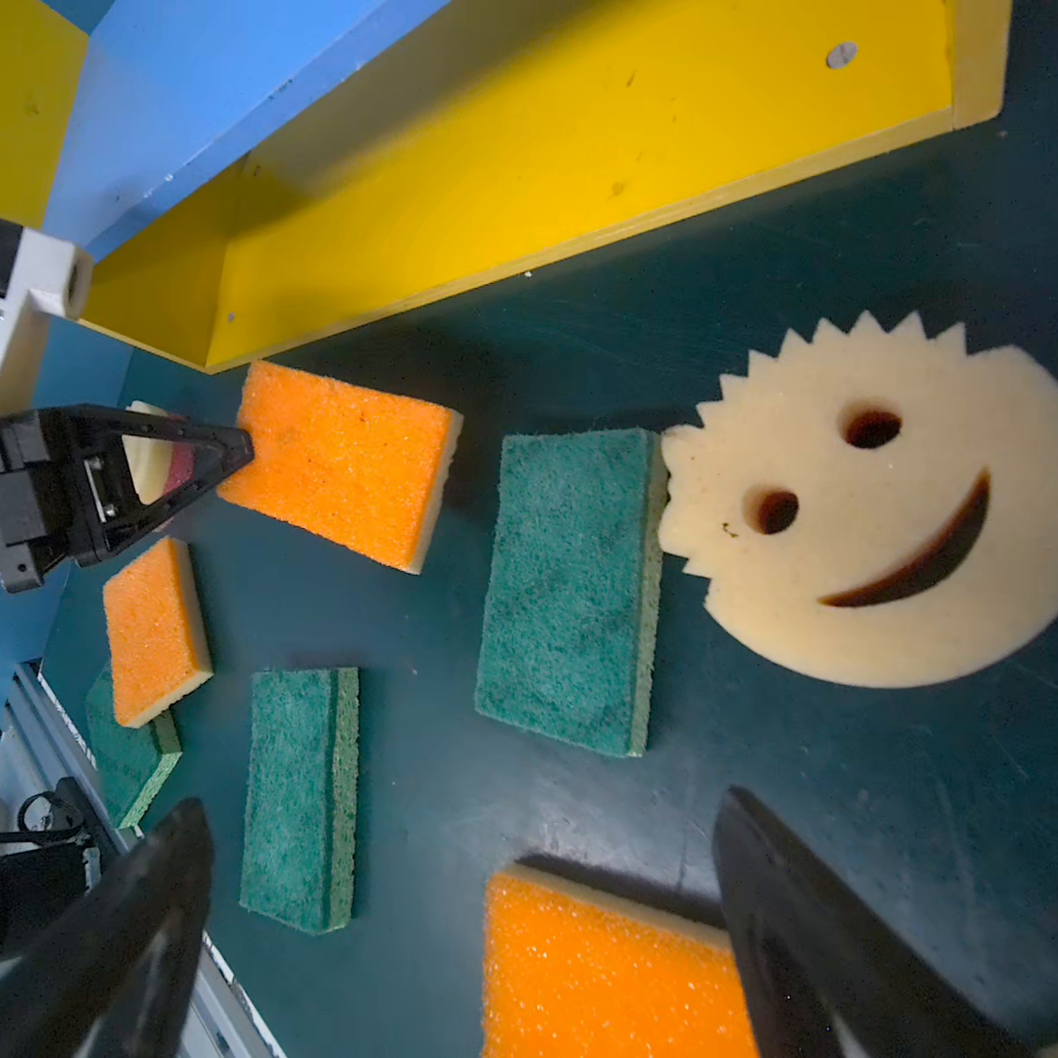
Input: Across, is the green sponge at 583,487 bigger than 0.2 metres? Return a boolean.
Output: false
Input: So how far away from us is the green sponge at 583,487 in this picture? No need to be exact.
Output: 0.24 metres
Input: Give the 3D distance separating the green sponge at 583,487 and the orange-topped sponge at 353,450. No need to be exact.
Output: 0.10 metres
